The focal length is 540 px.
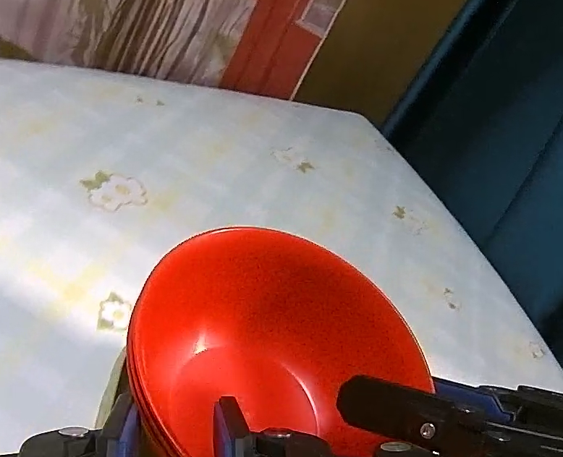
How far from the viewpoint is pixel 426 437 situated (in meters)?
0.167

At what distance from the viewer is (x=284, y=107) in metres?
0.614

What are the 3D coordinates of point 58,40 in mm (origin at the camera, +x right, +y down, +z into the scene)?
(-222, -201, 506)

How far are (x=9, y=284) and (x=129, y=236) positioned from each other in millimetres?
89

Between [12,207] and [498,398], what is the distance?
277 millimetres

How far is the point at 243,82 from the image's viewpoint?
629 millimetres

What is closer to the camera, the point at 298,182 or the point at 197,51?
the point at 298,182

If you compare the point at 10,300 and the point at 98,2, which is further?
the point at 98,2

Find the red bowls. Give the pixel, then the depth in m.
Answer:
(273,327), 0.218 m

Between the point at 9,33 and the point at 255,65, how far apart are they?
281 millimetres

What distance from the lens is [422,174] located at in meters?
0.737

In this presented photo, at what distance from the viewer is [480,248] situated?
0.607m

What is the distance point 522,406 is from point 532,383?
278 mm

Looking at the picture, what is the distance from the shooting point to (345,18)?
25.84 inches

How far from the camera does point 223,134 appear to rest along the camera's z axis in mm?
486

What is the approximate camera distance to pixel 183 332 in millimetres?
193

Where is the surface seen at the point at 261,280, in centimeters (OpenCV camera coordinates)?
(-0.8, 2.1, 21.5)

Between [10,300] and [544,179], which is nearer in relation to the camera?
[10,300]
